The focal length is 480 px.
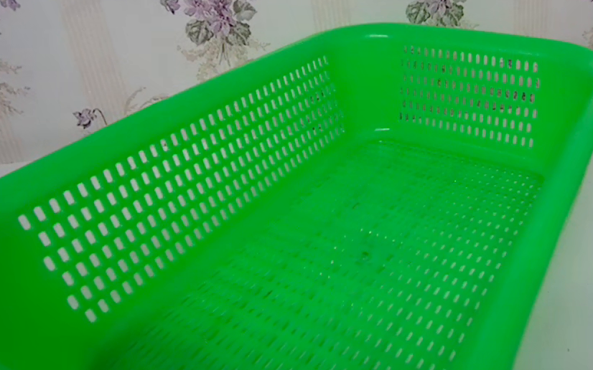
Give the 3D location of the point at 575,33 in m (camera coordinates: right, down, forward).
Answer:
(0.302, -0.154, 0.461)

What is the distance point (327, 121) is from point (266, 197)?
8.6cm

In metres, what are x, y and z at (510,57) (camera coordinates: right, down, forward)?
(0.168, -0.093, 0.347)

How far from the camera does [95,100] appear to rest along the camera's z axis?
0.56 m

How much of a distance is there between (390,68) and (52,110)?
1.161ft

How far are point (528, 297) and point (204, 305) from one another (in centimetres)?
21.6

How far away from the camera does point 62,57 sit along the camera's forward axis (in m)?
0.54

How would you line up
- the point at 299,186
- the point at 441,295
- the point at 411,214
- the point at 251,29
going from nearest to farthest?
the point at 441,295 → the point at 411,214 → the point at 299,186 → the point at 251,29

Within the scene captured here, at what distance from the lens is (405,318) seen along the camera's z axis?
0.922 ft

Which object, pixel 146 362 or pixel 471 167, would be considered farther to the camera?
pixel 471 167

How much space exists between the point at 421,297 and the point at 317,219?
0.11 metres

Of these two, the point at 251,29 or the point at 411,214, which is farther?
the point at 251,29

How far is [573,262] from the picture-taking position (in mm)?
283

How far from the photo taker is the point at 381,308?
0.29 m

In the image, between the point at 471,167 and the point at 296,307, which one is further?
the point at 471,167

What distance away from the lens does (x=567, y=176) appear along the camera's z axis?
7.76 inches

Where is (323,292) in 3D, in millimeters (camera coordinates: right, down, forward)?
(20, 62, 314)

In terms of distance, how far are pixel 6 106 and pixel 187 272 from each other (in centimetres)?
33.4

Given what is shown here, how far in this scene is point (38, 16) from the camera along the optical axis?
0.53 m

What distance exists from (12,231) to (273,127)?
0.17 m

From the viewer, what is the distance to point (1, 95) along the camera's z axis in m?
0.57

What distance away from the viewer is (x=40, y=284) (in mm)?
291

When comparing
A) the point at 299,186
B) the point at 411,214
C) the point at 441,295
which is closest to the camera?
the point at 441,295
